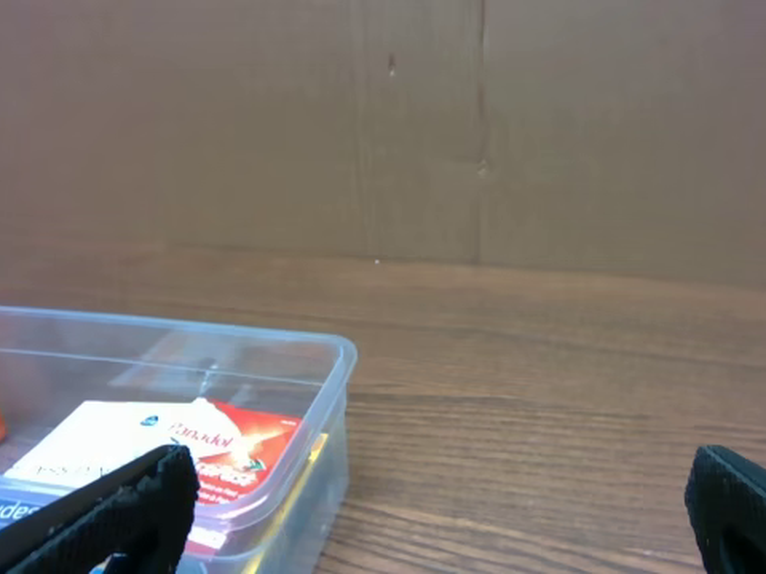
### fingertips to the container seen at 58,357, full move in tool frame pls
0.259 m left; 0.120 m down; 0.225 m forward

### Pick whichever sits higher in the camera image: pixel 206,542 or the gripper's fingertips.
the gripper's fingertips

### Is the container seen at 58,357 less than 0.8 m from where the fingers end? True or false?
true

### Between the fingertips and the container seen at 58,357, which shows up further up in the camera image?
the container seen at 58,357

